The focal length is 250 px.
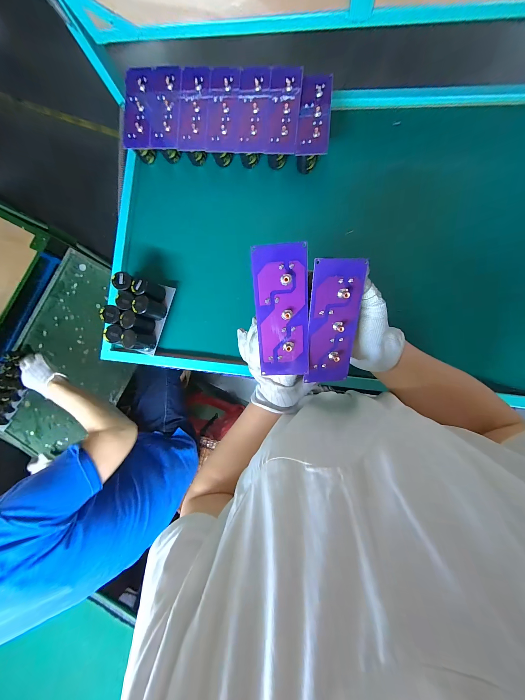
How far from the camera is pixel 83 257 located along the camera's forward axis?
1.076m

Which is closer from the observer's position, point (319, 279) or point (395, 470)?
point (395, 470)

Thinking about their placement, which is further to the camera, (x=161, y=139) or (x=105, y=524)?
(x=105, y=524)

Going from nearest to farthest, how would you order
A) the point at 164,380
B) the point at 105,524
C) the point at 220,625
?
the point at 220,625, the point at 105,524, the point at 164,380

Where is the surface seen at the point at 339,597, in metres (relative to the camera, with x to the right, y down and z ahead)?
(0.048, 0.153, 0.151)

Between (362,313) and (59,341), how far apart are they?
4.145ft

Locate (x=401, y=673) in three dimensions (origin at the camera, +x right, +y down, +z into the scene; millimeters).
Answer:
(70, 163, 124)

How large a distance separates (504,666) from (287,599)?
10.8 centimetres

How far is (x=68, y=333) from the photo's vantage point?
3.490 feet

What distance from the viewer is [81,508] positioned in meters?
0.533

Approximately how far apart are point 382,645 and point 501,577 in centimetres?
7.7

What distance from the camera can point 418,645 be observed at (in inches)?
5.08

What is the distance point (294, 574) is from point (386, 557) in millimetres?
62

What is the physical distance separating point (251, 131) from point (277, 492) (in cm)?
55.4

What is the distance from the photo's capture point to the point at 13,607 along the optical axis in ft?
1.496

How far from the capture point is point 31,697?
806 mm

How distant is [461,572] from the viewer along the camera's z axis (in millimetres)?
143

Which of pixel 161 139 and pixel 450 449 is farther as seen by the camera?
pixel 161 139

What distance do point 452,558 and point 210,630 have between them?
162 millimetres

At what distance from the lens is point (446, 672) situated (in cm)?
12.0

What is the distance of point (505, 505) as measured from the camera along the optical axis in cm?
16.4

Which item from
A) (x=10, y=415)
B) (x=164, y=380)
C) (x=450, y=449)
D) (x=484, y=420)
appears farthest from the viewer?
(x=10, y=415)

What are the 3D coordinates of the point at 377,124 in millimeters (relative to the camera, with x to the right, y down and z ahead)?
(211, -414, 450)
